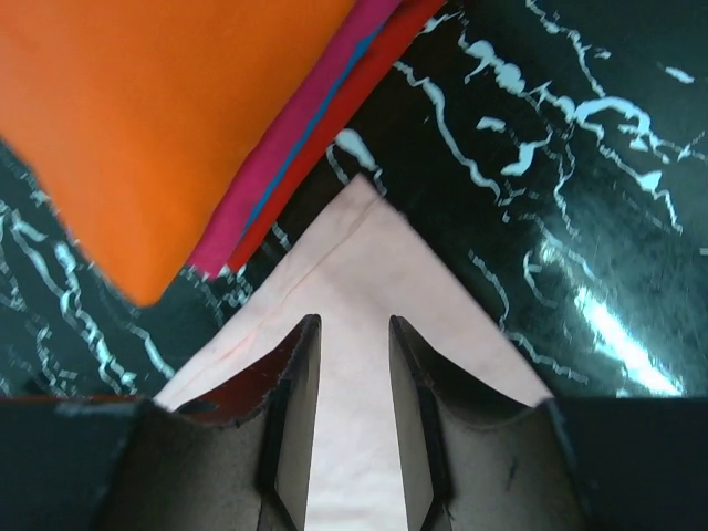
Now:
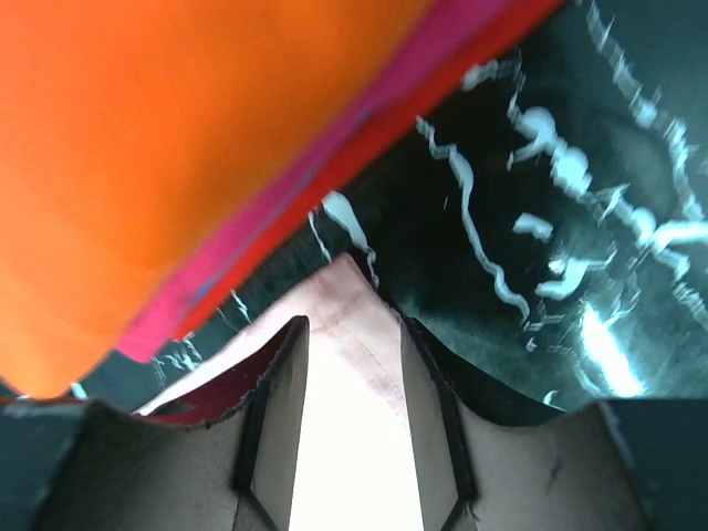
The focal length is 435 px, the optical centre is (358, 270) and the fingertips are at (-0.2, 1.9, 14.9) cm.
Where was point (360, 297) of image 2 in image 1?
[372, 205]
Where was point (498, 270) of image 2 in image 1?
[472, 163]
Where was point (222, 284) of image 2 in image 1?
[264, 216]
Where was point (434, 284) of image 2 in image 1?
[427, 185]
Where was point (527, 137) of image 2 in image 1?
[475, 58]
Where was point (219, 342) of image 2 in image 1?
[264, 274]
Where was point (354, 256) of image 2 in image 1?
[366, 174]
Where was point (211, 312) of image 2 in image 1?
[257, 247]
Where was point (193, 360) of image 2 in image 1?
[245, 294]
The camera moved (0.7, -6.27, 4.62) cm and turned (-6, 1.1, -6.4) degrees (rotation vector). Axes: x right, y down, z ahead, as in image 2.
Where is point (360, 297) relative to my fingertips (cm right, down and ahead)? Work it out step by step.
Match in image 1: (372, 205)
Lens distortion: small
Corrected for the turn = (372, 205) rotated by (6, -1.1, 6.4) degrees = (374, 159)
Disparity in y = 159 − 297 = -138 px
Pixels from centre = 159 − 270 = -111 px
Depth = (focal length × move down − pixels from centre × move ahead) / disparity = (435 × (-6.27) − (-111) × 4.62) / (-138) = (-2727.45 − (-512.82)) / (-138) = -2214.63 / (-138) = 16.0 cm
Right of the camera = (x − centre x) × depth / focal length = (360 − 358) × 16.0 / 435 = 0.1 cm
Down from the camera = (y − centre y) × depth / focal length = (297 − 270) × 16.0 / 435 = 1.0 cm
Offset = (right, down, depth) − fingertips = (0.1, 1.0, 16.0) − (-0.2, 1.9, 14.9) = (0.3, -0.9, 1.1) cm
Between the fingers? maybe
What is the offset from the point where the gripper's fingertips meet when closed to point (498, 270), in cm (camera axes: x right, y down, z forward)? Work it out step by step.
Match in image 1: (472, 163)
Lens distortion: small
Corrected for the turn = (472, 163) rotated by (6, -1.1, 6.4) degrees = (481, 127)
Disparity in y = 127 − 270 = -143 px
Pixels from centre = 127 − 270 = -143 px
Depth = (focal length × move down − pixels from centre × move ahead) / disparity = (435 × (-6.27) − (-143) × 4.62) / (-143) = (-2727.45 − (-660.66)) / (-143) = -2066.79 / (-143) = 14.5 cm
Right of the camera = (x − centre x) × depth / focal length = (498 − 358) × 14.5 / 435 = 4.7 cm
Down from the camera = (y − centre y) × depth / focal length = (270 − 270) × 14.5 / 435 = 0.0 cm
Offset = (right, down, depth) − fingertips = (4.7, 0.0, 14.5) − (-0.2, 1.9, 14.9) = (4.9, -1.9, -0.4) cm
Between the fingers? maybe
